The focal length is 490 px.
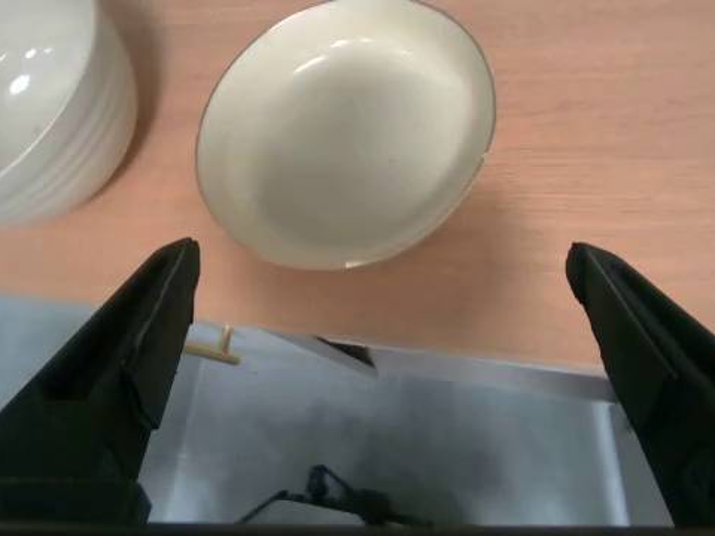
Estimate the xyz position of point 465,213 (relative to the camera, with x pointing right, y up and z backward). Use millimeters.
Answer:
(55, 28, -248)

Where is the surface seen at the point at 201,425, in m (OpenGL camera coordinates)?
(-0.349, -0.354, -1.085)

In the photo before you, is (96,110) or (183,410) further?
(183,410)

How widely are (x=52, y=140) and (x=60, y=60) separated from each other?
122 millimetres

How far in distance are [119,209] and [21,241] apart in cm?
7.6

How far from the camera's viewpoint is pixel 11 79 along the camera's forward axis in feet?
1.042

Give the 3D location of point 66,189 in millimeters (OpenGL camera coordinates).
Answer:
(-156, 42, -257)

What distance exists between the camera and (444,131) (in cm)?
26.4

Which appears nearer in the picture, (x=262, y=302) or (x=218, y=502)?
(x=262, y=302)

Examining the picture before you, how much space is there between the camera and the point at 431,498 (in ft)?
3.003

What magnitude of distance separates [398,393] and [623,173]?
80.7cm

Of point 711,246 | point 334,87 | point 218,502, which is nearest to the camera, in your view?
point 711,246

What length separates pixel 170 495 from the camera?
1041 millimetres

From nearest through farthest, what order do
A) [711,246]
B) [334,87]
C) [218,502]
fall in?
[711,246]
[334,87]
[218,502]

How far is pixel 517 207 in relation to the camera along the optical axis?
0.796ft

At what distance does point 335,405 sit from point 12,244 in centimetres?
78.2

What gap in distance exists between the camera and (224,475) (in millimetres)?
1049

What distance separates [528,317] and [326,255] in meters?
0.102

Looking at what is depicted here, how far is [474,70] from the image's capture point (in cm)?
25.2

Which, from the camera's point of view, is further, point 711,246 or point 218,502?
point 218,502

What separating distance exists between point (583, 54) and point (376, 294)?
17.7 centimetres

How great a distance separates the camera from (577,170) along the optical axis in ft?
0.796

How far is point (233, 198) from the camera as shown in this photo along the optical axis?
27.7 cm
